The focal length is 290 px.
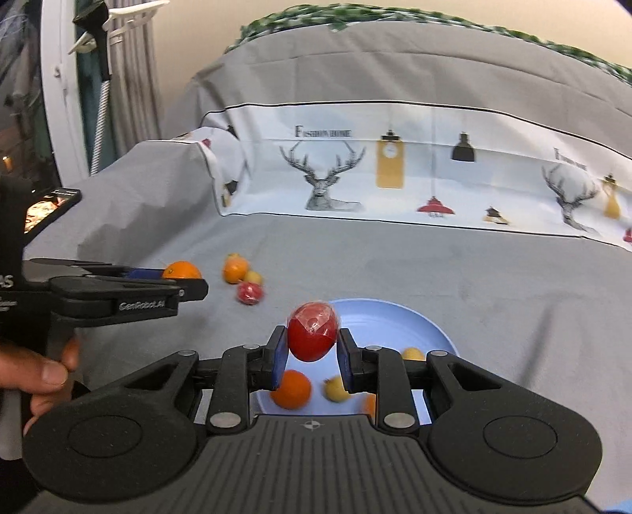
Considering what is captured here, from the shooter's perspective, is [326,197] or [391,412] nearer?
[391,412]

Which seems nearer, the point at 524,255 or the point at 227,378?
the point at 227,378

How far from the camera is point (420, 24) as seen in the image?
1.600ft

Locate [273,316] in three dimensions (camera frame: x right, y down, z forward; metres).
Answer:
(-0.050, 0.064, 0.368)

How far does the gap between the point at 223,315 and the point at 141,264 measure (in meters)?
0.183

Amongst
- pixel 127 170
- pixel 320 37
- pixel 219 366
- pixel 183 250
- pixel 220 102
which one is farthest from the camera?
pixel 220 102

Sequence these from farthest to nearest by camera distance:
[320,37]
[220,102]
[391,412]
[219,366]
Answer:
1. [220,102]
2. [320,37]
3. [219,366]
4. [391,412]

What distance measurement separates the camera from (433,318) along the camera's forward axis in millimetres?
344

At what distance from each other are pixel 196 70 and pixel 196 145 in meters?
0.558

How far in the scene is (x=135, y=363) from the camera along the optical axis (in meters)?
0.300

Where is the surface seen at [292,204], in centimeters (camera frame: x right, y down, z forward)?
(-4.7, -13.6, 64.8)

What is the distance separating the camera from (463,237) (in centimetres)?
49.3

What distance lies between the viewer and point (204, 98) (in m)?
0.685

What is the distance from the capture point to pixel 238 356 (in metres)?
0.091

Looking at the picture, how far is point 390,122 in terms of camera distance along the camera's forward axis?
1.934 ft

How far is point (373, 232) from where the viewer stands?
0.528 meters

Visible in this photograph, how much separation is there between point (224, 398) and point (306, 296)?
0.333 m

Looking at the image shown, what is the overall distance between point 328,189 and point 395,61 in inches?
13.65

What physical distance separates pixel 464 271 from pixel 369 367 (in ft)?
1.248

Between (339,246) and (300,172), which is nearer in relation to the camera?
(339,246)

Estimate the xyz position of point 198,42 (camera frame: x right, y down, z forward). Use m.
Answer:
(-0.400, -0.775, 0.754)

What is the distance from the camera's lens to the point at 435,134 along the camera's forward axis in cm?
56.6

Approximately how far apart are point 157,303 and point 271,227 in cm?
40.8
